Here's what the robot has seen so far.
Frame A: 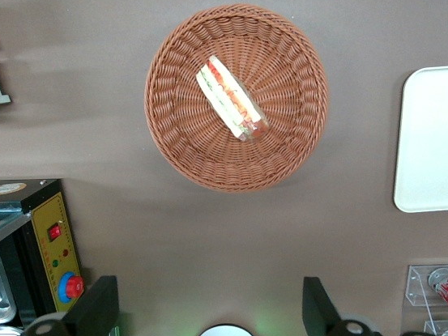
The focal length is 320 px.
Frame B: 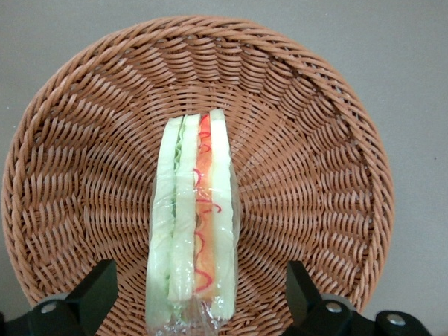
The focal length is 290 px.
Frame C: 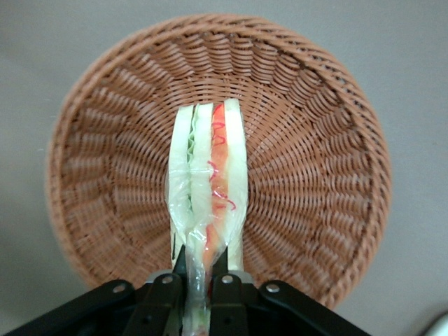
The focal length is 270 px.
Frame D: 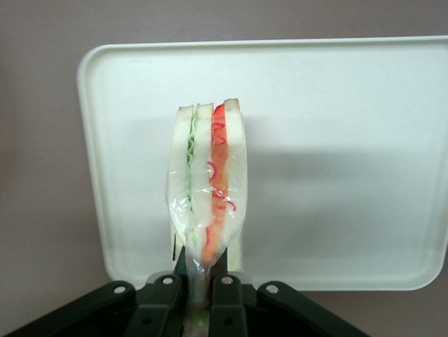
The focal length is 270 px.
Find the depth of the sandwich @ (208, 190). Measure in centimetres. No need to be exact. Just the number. 16
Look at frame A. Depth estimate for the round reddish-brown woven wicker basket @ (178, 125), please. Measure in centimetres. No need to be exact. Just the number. 57
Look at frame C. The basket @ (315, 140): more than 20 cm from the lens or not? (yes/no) Yes
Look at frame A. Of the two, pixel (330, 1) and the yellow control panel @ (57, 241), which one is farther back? yellow control panel @ (57, 241)
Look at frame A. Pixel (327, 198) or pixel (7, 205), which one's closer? pixel (7, 205)
